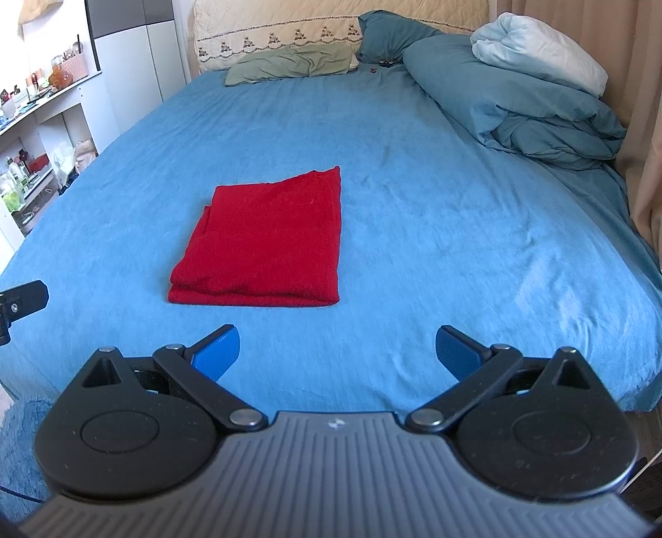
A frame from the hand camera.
Depth reading at the rolled teal duvet near x=521, y=98?
Answer: 55.7 cm
How far is it from the rolled teal duvet near x=521, y=98 over to the pale blue blanket near x=538, y=53?
Answer: 18.2 cm
Has pixel x=274, y=330 got more than 50 cm of space between it and the camera? Return a boolean.
Answer: false
Depth-wise, which is further back, the pale blue blanket near x=538, y=53 or pixel x=422, y=71?
Answer: pixel x=422, y=71
From the camera's point of view, is pixel x=171, y=64 or pixel x=377, y=371 farther away?
Answer: pixel x=171, y=64
I want to know how far pixel x=421, y=46 is from the camera.
Answer: 100.0 cm
